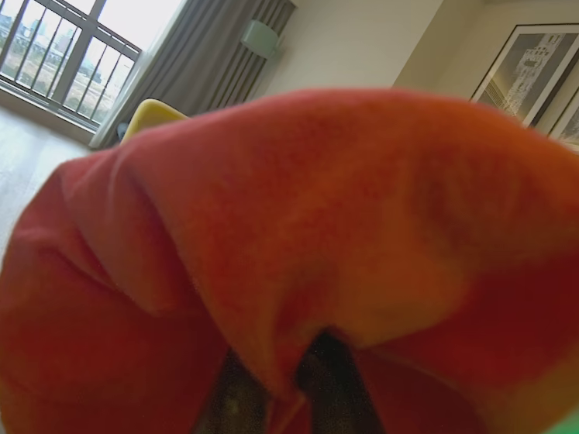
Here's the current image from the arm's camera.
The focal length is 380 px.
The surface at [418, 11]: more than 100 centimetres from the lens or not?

Yes.

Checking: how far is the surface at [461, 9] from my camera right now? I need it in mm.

2192 millimetres.

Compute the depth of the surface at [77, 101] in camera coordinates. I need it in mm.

3383 millimetres.

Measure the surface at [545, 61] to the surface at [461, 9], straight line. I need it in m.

0.604 metres.

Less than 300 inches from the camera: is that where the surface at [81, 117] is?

Yes.

